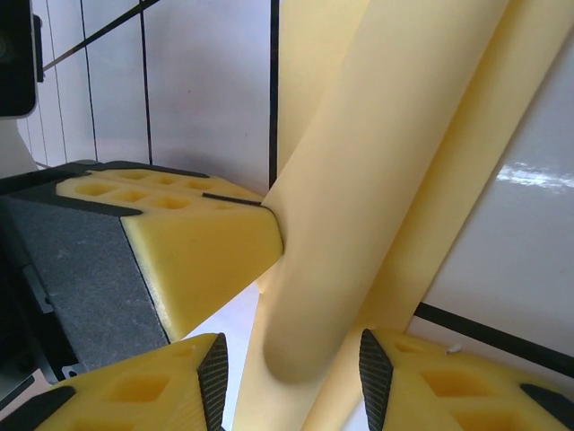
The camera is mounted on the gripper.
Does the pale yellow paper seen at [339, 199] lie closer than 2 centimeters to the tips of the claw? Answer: No
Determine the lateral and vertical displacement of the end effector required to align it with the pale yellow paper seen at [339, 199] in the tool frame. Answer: Right by 1.0 centimeters, then up by 4.0 centimeters
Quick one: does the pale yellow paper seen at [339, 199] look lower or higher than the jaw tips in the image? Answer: Higher
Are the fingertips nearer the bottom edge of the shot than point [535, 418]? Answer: No
